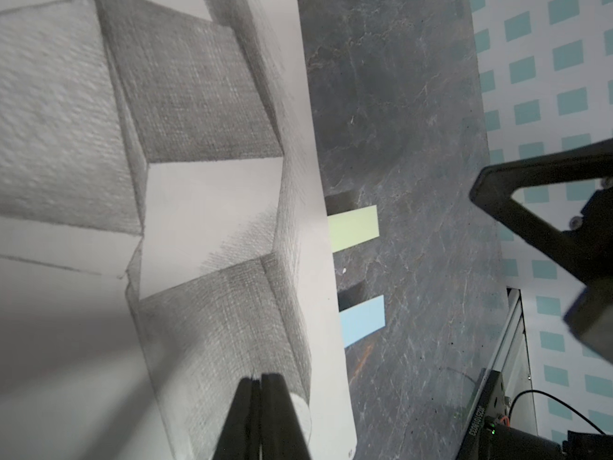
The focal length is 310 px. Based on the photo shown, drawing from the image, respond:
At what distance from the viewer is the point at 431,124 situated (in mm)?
340

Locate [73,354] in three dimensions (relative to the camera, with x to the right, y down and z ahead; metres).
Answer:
(-0.063, 0.032, 0.077)

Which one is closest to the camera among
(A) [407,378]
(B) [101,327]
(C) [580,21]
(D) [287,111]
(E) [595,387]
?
(B) [101,327]

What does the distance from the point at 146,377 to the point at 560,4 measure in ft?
2.165

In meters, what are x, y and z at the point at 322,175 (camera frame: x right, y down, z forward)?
(0.008, -0.031, 0.192)

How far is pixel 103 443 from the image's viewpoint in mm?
83

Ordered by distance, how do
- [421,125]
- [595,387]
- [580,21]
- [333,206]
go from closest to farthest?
1. [333,206]
2. [421,125]
3. [580,21]
4. [595,387]

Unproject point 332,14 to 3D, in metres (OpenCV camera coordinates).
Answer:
(0.016, -0.133, 0.207)

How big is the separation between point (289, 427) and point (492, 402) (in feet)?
1.382

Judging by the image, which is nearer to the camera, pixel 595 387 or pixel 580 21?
pixel 580 21

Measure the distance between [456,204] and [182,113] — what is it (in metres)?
0.350

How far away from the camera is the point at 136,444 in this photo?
90mm

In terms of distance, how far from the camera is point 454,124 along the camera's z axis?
0.397 meters

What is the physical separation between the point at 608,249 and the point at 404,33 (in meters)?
0.225

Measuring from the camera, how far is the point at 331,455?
0.171 metres

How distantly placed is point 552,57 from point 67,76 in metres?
0.633

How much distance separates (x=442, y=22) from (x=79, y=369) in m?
0.450

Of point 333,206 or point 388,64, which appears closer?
point 333,206

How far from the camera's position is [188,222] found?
10.4cm

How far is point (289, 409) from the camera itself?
80mm

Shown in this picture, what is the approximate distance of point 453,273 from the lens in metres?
0.365

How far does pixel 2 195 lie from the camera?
0.063m

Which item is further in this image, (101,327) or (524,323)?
(524,323)
